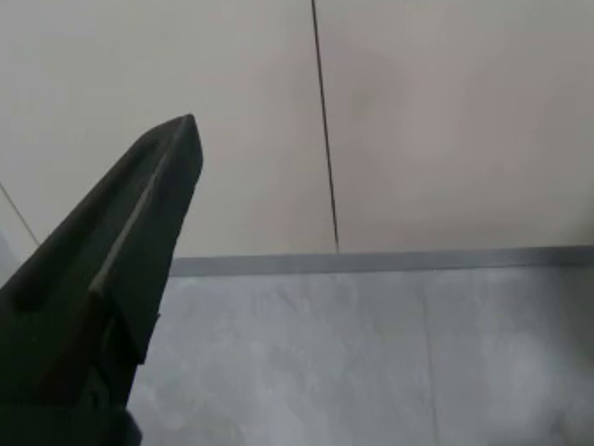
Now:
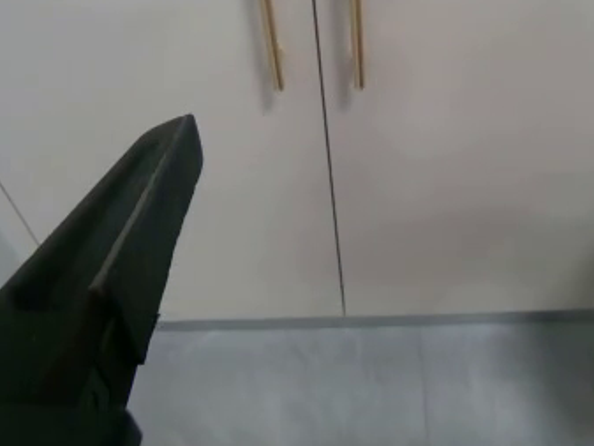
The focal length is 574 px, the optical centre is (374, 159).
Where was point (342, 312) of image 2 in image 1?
[336, 249]
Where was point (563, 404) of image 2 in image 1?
[585, 351]
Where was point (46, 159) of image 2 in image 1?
out of view
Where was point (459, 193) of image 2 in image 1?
[469, 88]
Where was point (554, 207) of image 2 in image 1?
[578, 109]
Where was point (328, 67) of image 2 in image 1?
out of view
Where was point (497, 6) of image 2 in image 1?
out of view
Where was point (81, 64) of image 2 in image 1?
out of view
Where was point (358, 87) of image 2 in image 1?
out of view
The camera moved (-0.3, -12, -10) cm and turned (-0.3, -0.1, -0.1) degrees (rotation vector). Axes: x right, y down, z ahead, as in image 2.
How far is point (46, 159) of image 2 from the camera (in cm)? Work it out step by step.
Match in image 1: out of view, so can't triangulate
Depth ≈ 62.6 cm
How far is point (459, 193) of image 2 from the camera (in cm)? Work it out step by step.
Match in image 1: (469, 88)
Lens distortion: small
Without the rotation = (469, 88) rotated by (0.3, 0.1, 0.1) degrees = (470, 85)
Shift in y = 85 - 193 = -108 px
Pixels from centre = 85 - 159 = -74 px
Depth = (focal length · move down - pixels from centre · move ahead) / shift = (574 · (-12) - (-74) · (-10)) / (-108) = (-6888 - 740) / (-108) = -7628 / (-108) = 70.6 cm
